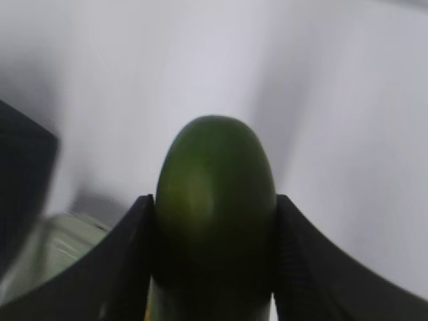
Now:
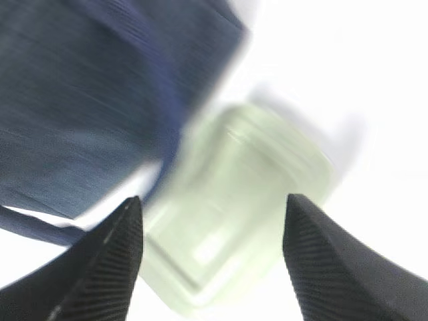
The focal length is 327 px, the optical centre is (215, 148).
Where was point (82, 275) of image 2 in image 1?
on the gripper
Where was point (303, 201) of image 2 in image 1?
on the gripper
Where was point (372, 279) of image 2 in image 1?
on the gripper
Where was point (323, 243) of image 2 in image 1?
on the gripper
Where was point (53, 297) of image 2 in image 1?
on the gripper
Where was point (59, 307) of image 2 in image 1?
on the gripper
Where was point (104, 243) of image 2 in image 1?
on the gripper
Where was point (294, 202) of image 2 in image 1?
on the gripper
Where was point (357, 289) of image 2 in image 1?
on the gripper
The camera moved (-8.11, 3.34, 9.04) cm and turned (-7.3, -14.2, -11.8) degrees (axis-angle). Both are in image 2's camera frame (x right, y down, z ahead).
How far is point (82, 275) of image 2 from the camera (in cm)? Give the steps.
Match in image 1: it moves with the camera, so can't triangulate
Depth by eye ≈ 7.1 cm
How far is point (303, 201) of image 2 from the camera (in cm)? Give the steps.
Match in image 1: it moves with the camera, so can't triangulate
Depth by eye ≈ 11.0 cm
